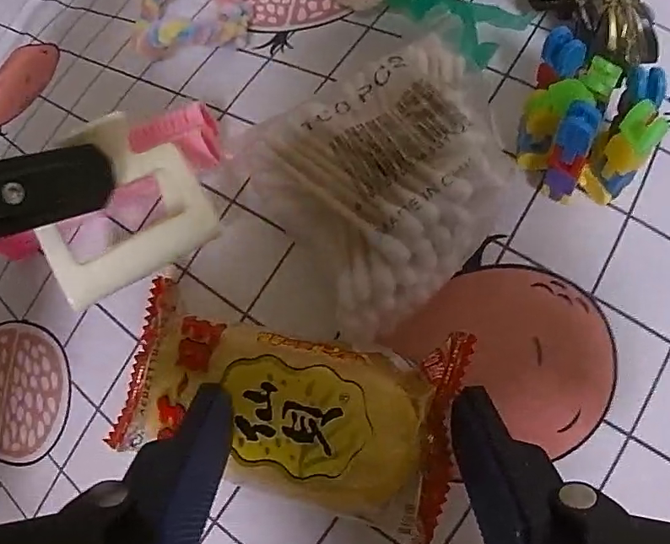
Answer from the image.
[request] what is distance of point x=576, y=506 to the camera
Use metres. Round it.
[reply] 0.07
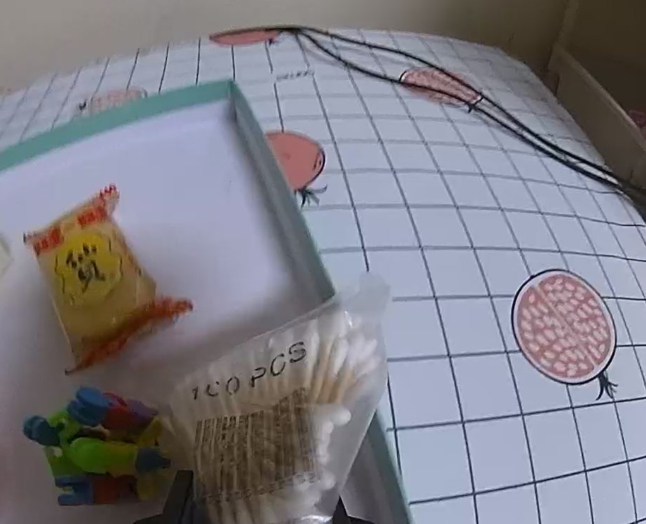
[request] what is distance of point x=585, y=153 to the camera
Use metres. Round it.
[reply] 0.29
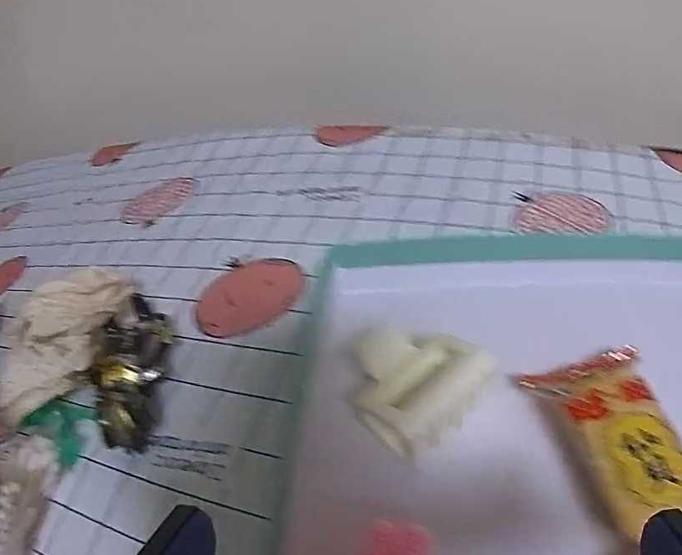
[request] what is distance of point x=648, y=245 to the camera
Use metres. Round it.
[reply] 0.24
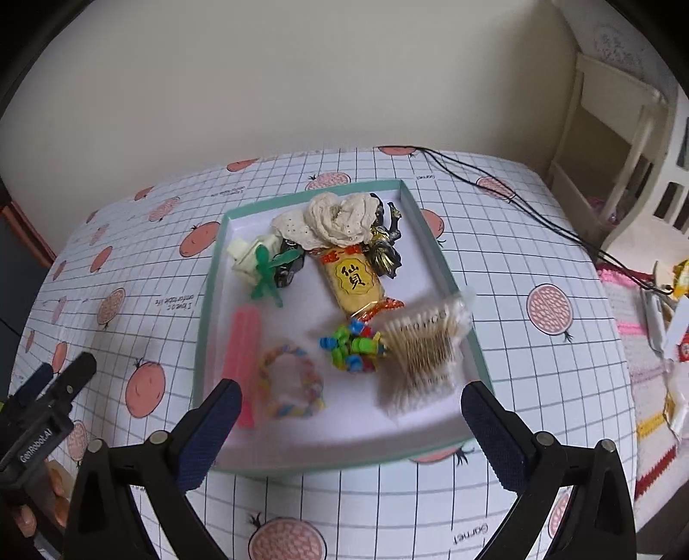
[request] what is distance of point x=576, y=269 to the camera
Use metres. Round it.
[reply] 0.25
